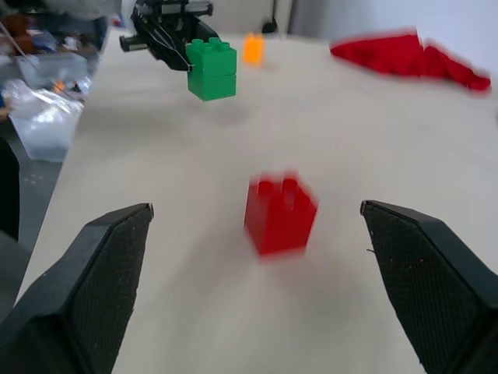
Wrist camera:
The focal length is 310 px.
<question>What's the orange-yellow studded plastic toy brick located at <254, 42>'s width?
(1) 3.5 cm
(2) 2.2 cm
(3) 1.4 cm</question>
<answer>1</answer>
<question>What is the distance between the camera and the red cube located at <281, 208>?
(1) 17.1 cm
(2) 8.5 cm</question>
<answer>1</answer>
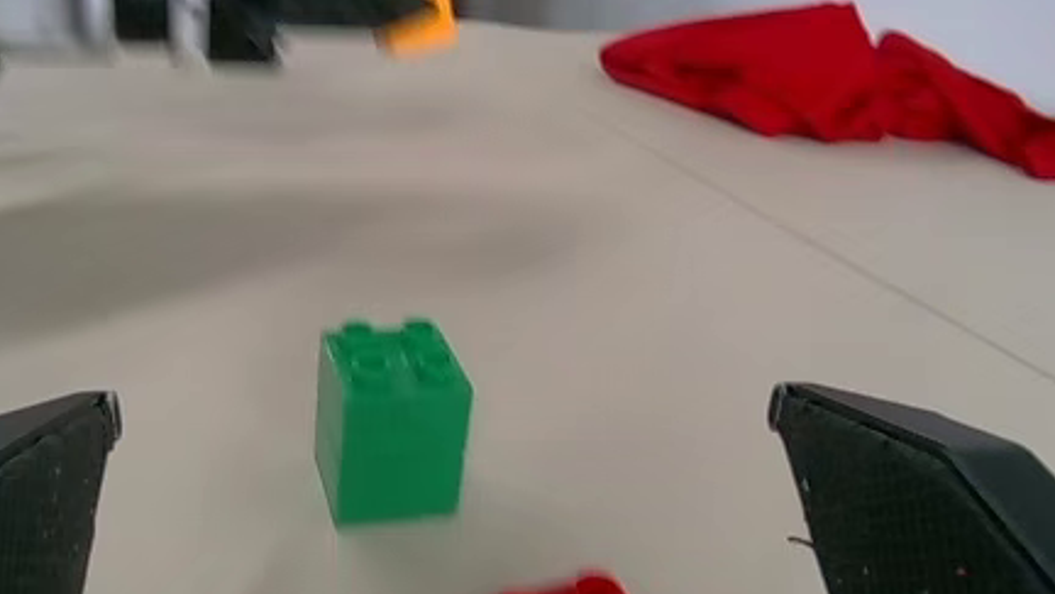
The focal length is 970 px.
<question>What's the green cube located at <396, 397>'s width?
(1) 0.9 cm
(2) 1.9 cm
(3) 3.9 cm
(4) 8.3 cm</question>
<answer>3</answer>
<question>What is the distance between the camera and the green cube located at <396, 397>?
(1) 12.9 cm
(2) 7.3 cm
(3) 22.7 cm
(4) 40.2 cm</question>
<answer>3</answer>
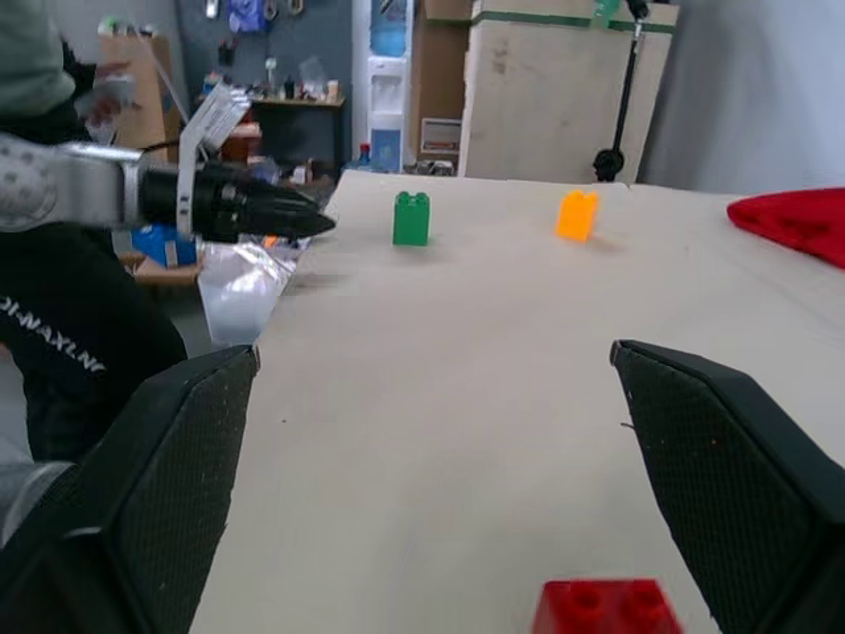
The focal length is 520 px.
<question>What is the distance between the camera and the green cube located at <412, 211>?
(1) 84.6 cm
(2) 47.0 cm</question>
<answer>2</answer>
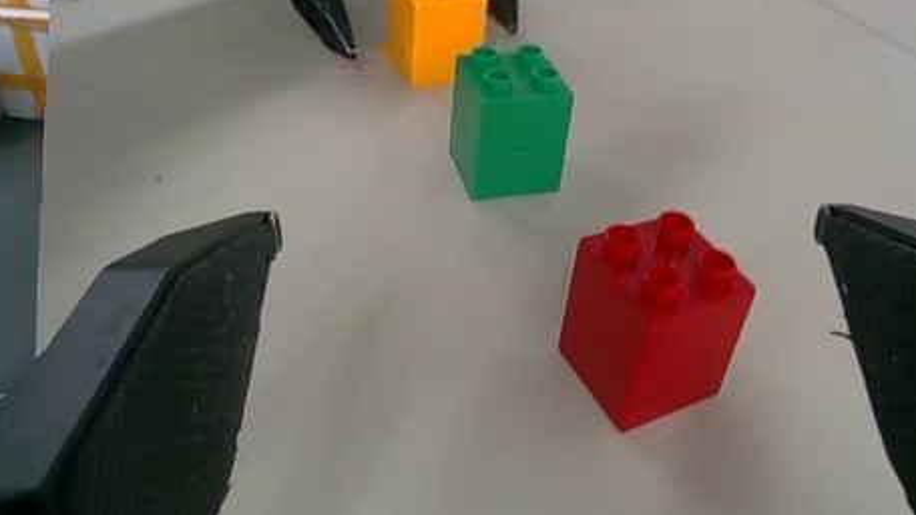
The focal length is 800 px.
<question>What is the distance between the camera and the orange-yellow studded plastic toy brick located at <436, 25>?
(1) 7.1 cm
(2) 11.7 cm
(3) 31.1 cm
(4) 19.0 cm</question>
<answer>3</answer>
